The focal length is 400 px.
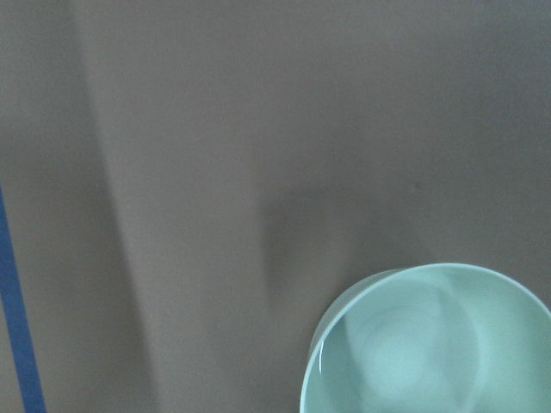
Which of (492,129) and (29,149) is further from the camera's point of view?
(492,129)

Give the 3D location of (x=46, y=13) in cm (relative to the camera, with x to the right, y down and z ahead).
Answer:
(-11.0, -9.4, 19.1)

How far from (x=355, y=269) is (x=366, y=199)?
0.037m

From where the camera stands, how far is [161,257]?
200mm

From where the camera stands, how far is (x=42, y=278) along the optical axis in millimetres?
195

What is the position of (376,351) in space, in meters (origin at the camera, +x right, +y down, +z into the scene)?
(0.053, 0.075, 0.209)

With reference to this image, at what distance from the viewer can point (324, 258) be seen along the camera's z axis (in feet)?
0.682

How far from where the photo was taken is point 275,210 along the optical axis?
0.204 metres

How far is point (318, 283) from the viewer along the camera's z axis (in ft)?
0.683

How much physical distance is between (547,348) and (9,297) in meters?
0.258

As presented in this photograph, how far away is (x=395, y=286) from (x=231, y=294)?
0.278ft

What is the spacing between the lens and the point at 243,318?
0.673 ft

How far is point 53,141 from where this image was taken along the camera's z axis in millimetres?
193

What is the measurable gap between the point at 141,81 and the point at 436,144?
15.4 centimetres

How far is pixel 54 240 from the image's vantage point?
7.68 inches

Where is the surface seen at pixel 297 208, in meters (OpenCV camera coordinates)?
(0.011, 0.000, 0.205)

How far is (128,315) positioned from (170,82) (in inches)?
4.63

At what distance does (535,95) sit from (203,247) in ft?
0.638

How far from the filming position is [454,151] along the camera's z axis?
0.696 ft
